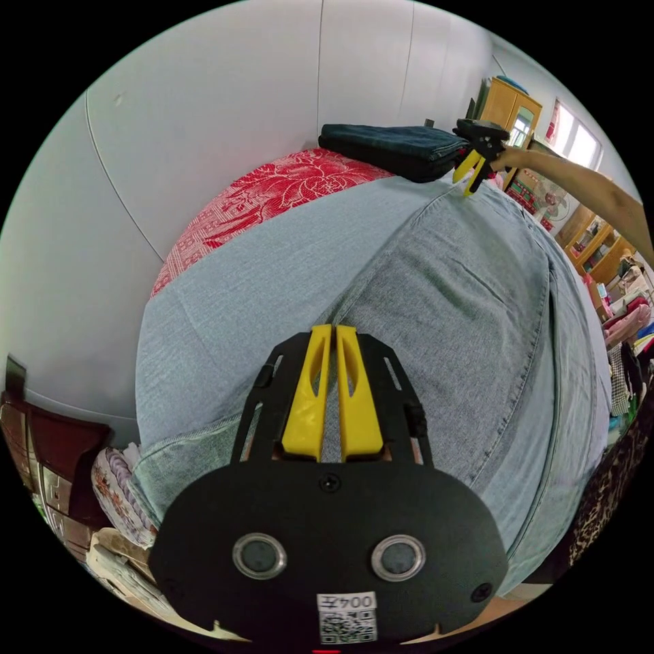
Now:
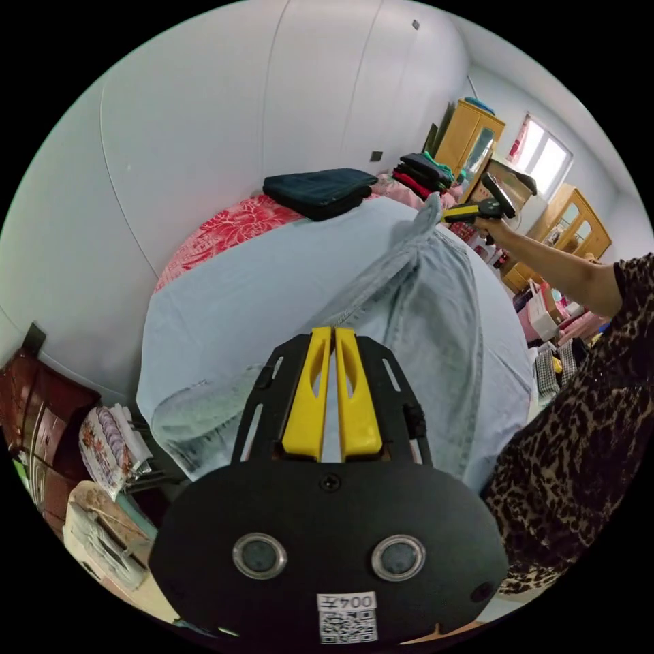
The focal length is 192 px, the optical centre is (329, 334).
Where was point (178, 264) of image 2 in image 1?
[197, 239]
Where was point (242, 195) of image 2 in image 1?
[290, 148]
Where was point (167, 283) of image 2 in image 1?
[178, 273]
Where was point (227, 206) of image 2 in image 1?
[269, 160]
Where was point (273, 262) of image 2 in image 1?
[388, 234]
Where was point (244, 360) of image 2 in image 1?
hidden
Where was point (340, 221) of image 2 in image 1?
[442, 187]
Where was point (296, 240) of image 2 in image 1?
[405, 204]
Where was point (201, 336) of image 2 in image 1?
hidden
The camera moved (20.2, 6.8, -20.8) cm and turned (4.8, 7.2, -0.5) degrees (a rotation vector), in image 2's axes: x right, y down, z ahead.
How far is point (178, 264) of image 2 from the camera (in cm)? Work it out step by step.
Same point in image 1: (197, 239)
Lens distortion: too large to triangulate
Depth by eye ≈ 43.3 cm
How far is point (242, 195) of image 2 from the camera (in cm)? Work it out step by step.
Same point in image 1: (290, 148)
Lens distortion: too large to triangulate
Depth by eye ≈ 61.1 cm
